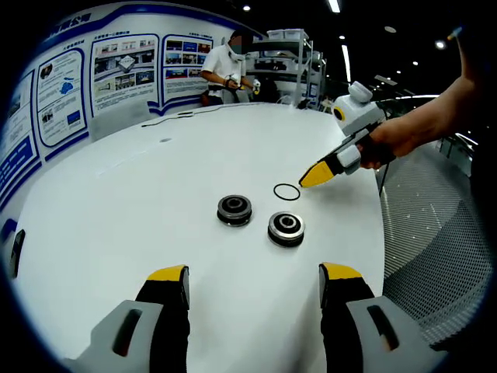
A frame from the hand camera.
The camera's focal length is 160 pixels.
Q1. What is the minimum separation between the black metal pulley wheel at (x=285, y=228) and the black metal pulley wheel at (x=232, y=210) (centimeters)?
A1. approx. 2.4 centimetres

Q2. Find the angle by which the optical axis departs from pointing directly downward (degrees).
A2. approx. 56 deg

